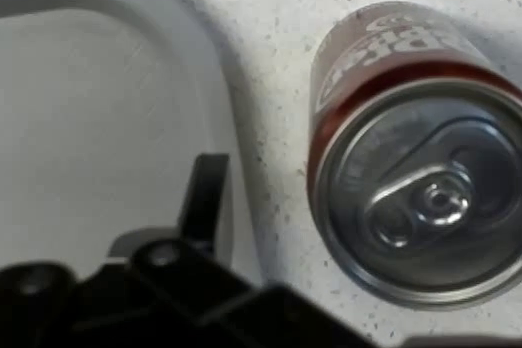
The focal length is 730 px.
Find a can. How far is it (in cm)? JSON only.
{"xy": [437, 181], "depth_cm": 15.6}
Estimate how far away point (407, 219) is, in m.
0.159
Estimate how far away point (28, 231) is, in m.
0.274
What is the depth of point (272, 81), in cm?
25.8
